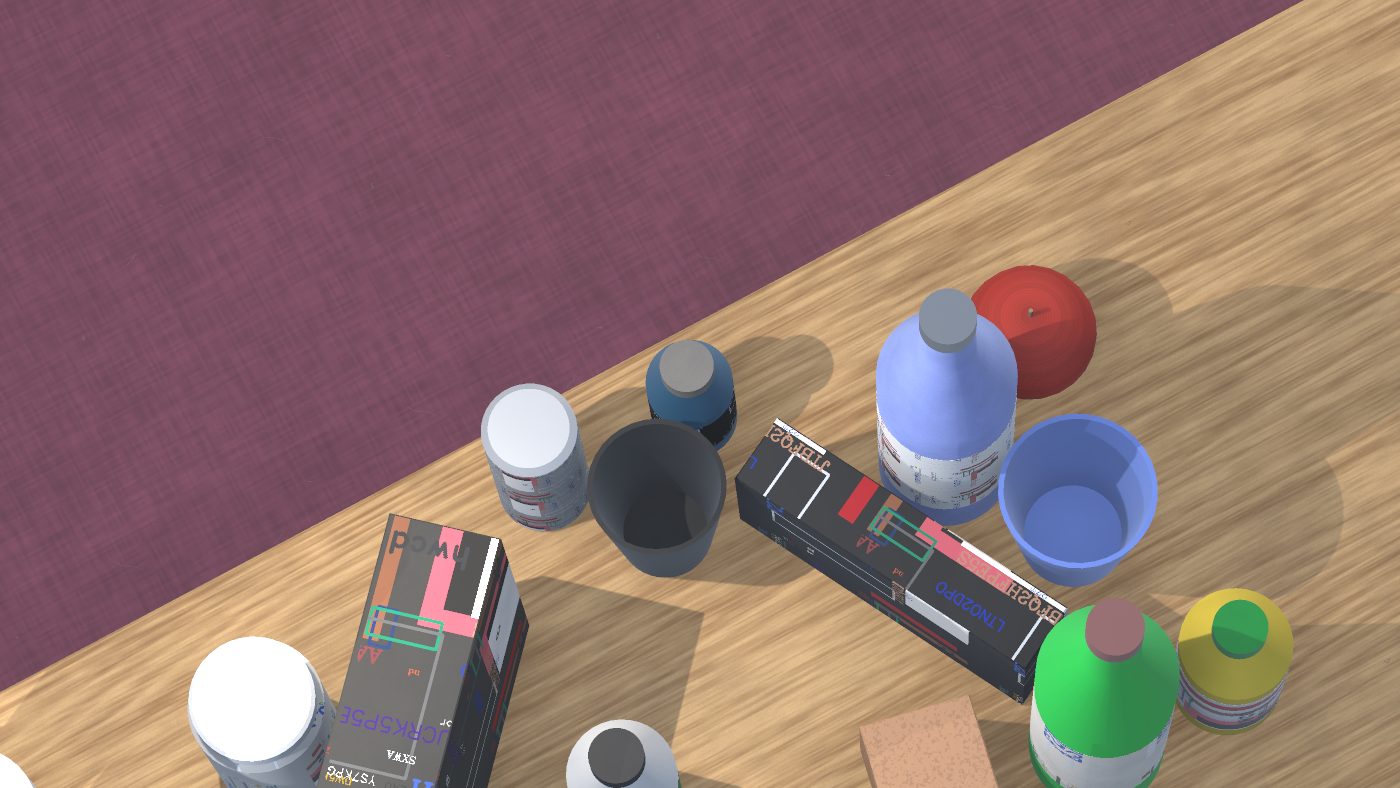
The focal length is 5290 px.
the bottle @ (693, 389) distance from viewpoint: 9.6ft
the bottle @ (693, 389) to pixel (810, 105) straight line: 3.0ft
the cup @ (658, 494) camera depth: 9.9ft
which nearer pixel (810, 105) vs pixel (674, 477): pixel (674, 477)
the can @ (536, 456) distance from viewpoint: 9.5ft
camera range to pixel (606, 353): 12.3ft
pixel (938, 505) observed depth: 9.7ft
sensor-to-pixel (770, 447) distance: 9.6ft
